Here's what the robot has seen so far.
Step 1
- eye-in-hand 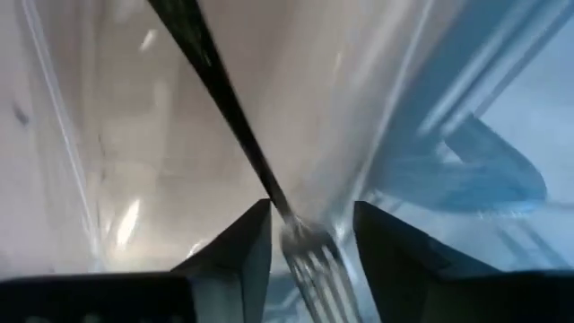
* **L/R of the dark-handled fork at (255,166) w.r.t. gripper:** Left.
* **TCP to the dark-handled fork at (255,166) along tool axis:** 1.4 in.
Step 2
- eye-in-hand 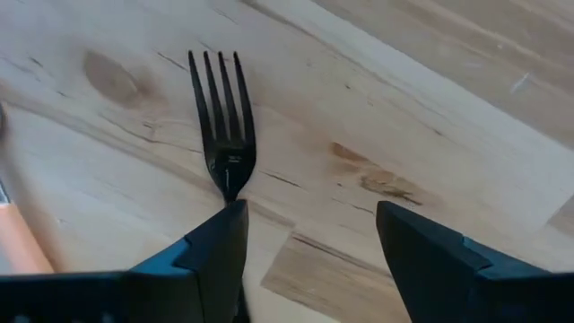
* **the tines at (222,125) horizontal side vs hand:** Left.
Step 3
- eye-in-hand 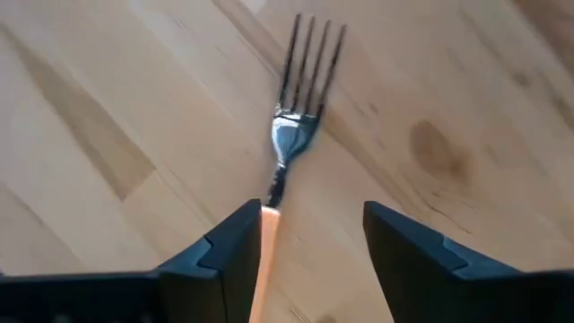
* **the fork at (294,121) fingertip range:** 2.1 in.
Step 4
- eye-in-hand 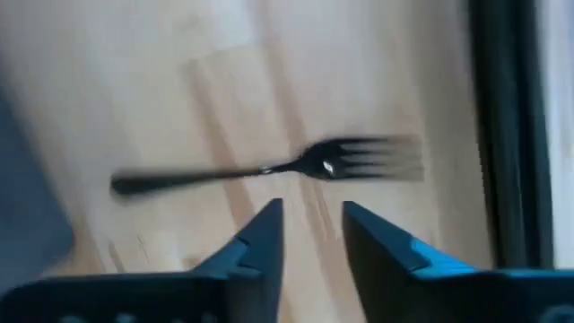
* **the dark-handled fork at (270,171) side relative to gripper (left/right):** Left.
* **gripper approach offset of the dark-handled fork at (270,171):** 2.2 in.
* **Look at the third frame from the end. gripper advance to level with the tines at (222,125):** 1.2 in.
